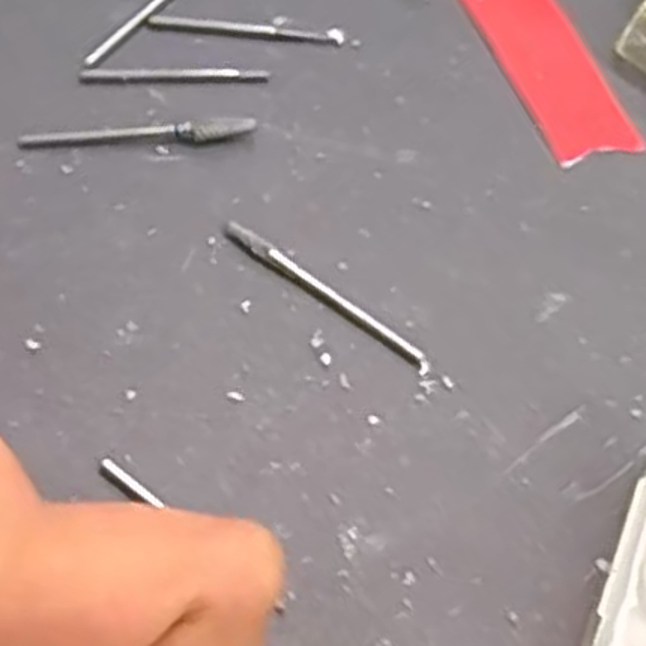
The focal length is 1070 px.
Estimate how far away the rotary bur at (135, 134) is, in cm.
23.6
